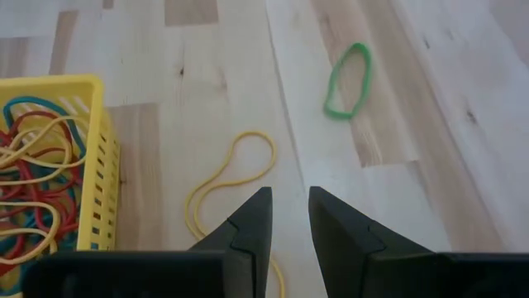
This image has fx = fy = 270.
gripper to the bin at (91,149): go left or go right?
Left
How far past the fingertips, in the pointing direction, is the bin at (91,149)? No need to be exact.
2 cm
